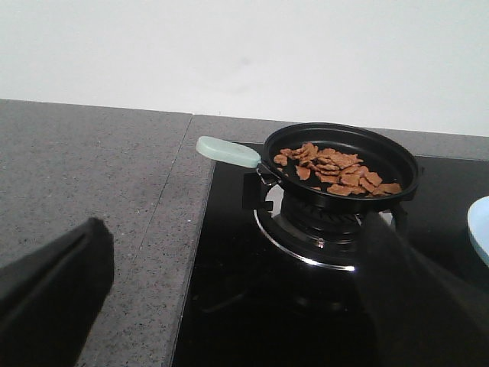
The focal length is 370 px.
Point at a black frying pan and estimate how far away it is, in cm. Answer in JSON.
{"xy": [386, 158], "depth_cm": 44.8}
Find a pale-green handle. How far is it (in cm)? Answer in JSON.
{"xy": [218, 149], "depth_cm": 34.2}
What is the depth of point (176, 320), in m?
0.33
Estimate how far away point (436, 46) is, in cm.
60.2
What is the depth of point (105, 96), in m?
0.68
